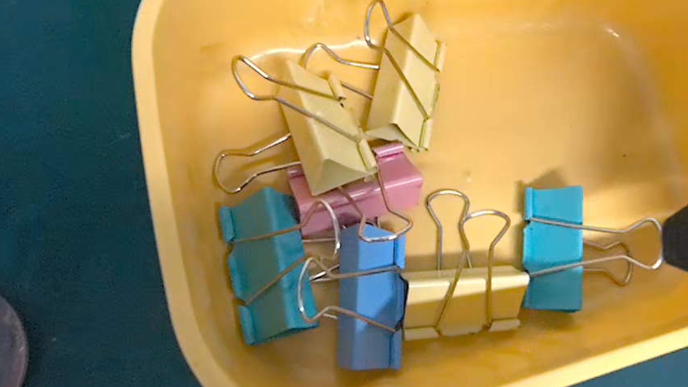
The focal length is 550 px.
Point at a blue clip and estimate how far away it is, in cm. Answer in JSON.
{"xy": [263, 234], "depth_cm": 20.0}
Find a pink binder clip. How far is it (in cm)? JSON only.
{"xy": [371, 197], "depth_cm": 21.5}
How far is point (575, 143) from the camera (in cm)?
26.6
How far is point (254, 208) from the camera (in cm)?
20.6
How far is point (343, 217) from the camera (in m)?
0.21
